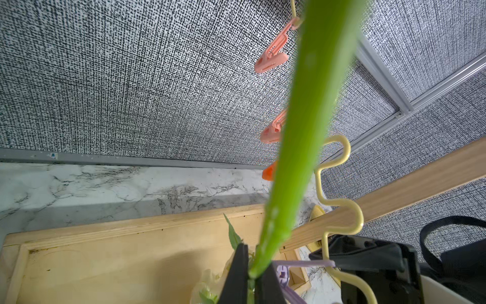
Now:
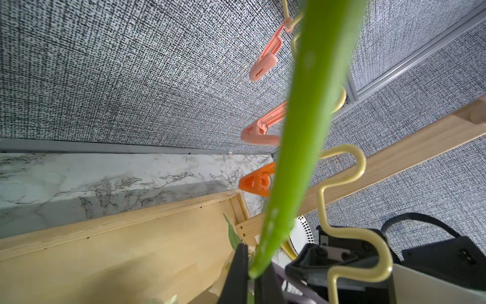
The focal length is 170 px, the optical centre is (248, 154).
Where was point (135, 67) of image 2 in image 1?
[198, 102]
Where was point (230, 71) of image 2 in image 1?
[270, 96]
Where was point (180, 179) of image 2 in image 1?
[227, 190]
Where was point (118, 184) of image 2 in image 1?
[182, 191]
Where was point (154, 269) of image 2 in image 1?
[206, 263]
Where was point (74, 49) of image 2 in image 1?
[163, 95]
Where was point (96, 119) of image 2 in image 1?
[170, 142]
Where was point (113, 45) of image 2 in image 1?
[185, 89]
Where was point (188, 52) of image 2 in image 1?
[236, 86]
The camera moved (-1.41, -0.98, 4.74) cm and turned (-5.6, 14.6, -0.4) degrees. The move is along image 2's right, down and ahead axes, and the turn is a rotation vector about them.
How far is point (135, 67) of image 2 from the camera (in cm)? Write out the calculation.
In image 1: (198, 102)
Lens distortion: small
Without the rotation = (198, 102) rotated by (5.6, -14.6, 0.4) degrees = (143, 75)
Parallax in x = 143 − 135 = 8 px, too small to triangulate
Depth ≈ 29.6 cm
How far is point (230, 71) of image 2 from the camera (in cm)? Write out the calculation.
In image 1: (270, 96)
Lens distortion: small
Without the rotation = (270, 96) rotated by (5.6, -14.6, 0.4) degrees = (227, 77)
Parallax in y = 77 − 71 = 6 px, too small to triangulate
Depth ≈ 39.2 cm
